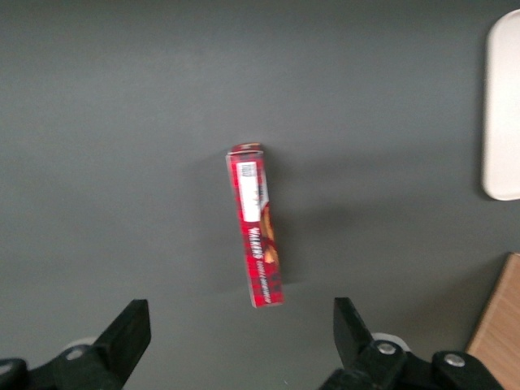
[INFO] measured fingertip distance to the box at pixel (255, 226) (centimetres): 22.5
